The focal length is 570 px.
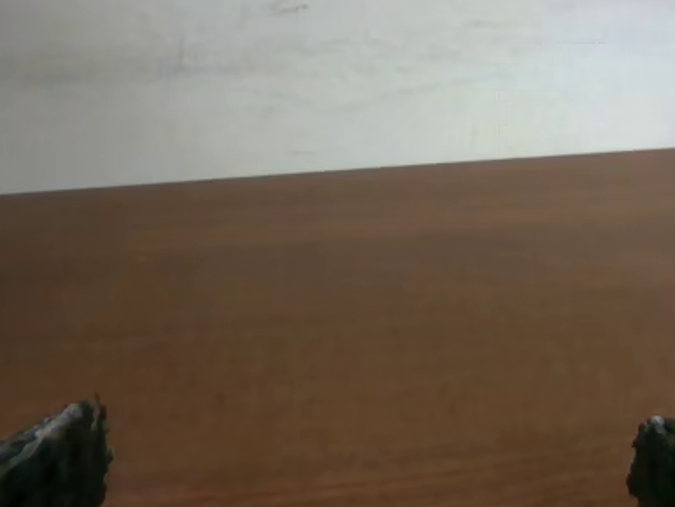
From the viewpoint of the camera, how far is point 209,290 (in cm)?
44.8

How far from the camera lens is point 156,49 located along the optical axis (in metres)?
0.561

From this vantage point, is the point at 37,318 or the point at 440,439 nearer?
the point at 440,439

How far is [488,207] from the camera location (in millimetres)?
527

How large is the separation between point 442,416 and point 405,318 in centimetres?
9.3

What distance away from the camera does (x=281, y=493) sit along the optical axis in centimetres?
28.6

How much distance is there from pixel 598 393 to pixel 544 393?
0.102 feet

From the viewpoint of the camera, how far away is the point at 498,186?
0.562 metres

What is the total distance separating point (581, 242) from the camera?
0.460 m

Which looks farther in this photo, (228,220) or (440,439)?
(228,220)

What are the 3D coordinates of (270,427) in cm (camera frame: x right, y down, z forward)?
(-3.7, 9.7, 32.4)

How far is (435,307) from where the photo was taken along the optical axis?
404 millimetres

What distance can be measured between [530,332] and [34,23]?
20.67 inches

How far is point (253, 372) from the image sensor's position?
364mm

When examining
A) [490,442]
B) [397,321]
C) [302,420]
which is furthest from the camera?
[397,321]

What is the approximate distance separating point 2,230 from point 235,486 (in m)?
0.414

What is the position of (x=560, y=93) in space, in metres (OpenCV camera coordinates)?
(0.233, -0.167, 0.576)

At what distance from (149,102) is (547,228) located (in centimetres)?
40.9

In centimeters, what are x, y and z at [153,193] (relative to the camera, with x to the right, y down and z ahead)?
(-19.4, -6.4, 61.8)

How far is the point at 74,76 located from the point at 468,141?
15.96 inches

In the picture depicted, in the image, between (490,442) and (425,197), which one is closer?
(490,442)

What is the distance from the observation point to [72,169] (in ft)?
2.063

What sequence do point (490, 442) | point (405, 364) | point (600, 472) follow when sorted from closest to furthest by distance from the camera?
point (600, 472) → point (490, 442) → point (405, 364)
